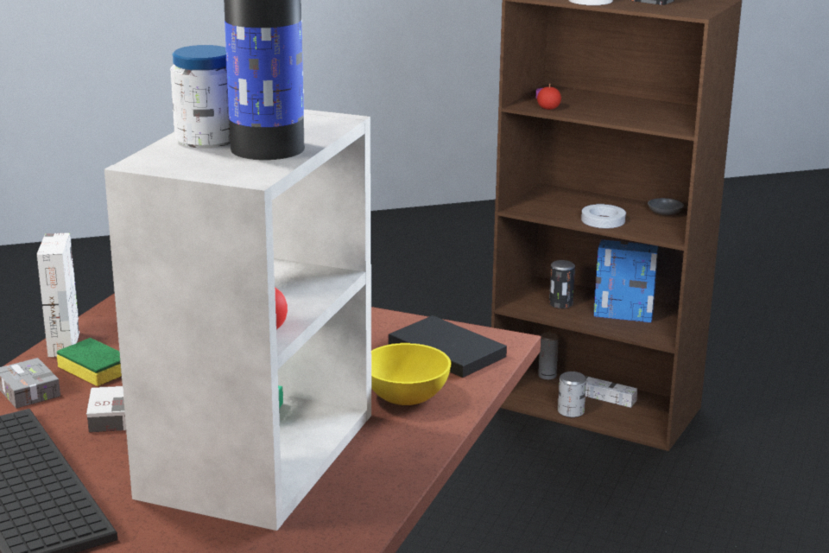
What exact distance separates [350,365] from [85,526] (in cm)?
43.5

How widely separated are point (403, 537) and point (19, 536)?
0.460 meters

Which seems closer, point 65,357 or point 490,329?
point 65,357

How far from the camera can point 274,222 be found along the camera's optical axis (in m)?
1.836

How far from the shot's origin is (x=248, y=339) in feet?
5.114

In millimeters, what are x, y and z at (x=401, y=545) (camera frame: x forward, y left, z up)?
(3199, 30, -635)

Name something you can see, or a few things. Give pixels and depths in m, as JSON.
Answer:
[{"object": "bowl", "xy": [408, 369], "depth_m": 2.009}, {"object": "keyboard", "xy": [43, 494], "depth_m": 1.687}]

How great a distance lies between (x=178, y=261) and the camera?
155.3cm

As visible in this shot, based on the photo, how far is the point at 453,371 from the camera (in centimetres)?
203.6

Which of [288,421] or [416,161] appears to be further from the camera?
[416,161]

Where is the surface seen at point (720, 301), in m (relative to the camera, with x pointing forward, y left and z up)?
(4.538, -1.026, -0.082)

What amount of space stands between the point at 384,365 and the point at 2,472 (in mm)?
565

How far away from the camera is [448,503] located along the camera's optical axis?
11.061 ft

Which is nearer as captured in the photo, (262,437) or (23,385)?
(262,437)

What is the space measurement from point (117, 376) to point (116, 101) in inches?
119.40

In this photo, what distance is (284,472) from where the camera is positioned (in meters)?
1.741

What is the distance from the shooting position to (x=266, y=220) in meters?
1.494

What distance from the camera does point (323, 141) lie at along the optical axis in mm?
1650
